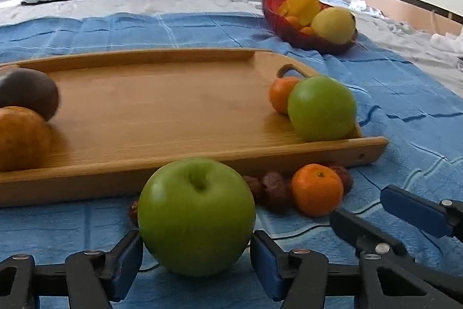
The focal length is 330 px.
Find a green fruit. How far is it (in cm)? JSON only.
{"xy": [322, 107], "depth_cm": 24.1}
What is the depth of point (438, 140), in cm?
30.9
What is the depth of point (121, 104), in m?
0.311
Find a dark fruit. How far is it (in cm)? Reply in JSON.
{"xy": [19, 88], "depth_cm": 22.2}
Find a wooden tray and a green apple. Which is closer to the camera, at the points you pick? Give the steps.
Wooden tray: at (135, 111), depth ≈ 30.0 cm
Green apple: at (196, 210), depth ≈ 12.9 cm
Compare the depths: 12.9 < 30.0
Answer: green apple
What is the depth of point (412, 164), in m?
0.232
